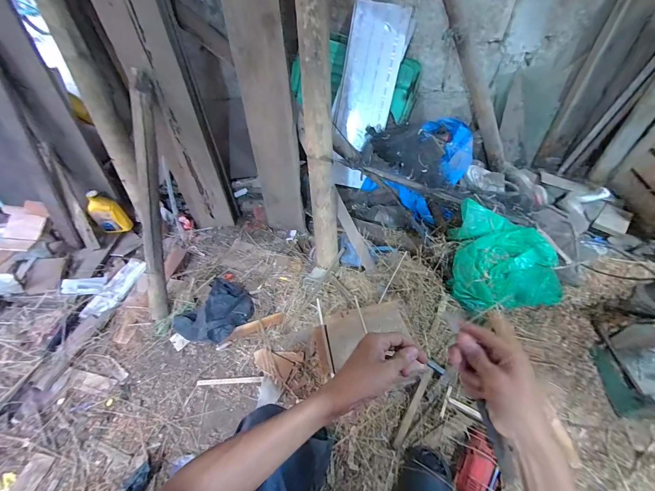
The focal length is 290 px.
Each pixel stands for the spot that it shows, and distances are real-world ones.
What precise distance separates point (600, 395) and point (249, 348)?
3.237 ft

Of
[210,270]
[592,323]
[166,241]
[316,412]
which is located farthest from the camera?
[166,241]

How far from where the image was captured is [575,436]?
0.75 meters

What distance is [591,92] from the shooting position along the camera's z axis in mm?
1204

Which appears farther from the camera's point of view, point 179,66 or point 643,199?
point 643,199

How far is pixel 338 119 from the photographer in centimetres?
124.3

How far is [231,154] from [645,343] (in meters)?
1.56

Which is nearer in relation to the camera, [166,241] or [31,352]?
[31,352]

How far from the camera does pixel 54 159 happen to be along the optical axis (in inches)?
44.63

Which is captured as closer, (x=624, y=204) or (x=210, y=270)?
(x=210, y=270)

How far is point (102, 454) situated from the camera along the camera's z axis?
2.549ft

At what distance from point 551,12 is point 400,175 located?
86.3cm

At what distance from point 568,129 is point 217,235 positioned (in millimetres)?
1662

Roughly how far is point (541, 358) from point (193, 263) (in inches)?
48.23

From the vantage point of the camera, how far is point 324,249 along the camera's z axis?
40.89 inches

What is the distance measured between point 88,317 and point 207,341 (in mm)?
456

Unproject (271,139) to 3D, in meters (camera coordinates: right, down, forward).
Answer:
(-0.203, -0.385, 1.055)

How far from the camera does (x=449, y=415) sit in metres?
0.77

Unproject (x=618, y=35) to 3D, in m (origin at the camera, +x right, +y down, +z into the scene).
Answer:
(1.072, -0.772, 1.067)

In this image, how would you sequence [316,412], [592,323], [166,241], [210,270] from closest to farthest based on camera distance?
[316,412], [592,323], [210,270], [166,241]

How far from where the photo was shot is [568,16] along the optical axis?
1.10 metres

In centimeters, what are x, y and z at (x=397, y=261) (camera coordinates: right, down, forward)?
(24.2, 5.6, 99.8)

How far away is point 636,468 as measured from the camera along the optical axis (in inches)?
27.25
